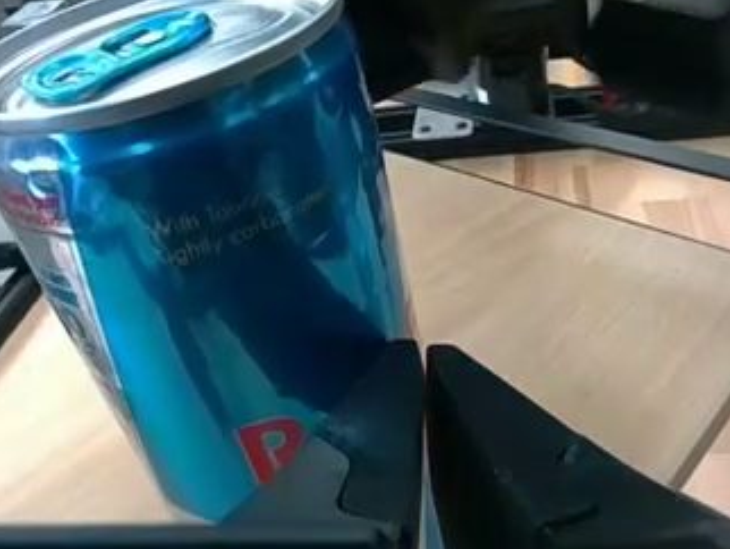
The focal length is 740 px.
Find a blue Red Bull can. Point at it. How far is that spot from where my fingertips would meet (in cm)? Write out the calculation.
Where the fingertips would meet: pixel (423, 373), depth ≈ 11.0 cm
Blue Red Bull can: pixel (164, 114), depth ≈ 8.1 cm
Forward = object depth - fingertip depth = 8.1 - 11.0 = -2.9 cm
Right of the fingertips ≈ -3.1 cm
Down from the fingertips ≈ -3.3 cm
Total distance = sqrt(forward^2 + right^2 + down^2) = sqrt((-2.9)^2 + (-3.1)^2 + (-3.3)^2) = 5.4 cm
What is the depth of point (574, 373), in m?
0.211
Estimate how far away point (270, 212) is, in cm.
8.8
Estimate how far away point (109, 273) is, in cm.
8.9
